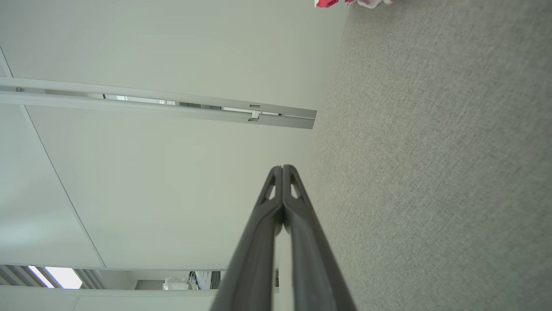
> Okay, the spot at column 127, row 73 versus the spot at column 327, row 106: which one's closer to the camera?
the spot at column 327, row 106
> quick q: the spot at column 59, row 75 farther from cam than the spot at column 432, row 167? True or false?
true
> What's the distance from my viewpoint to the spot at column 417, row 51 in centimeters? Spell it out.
eighteen centimetres
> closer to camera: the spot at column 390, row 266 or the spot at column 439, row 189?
the spot at column 439, row 189
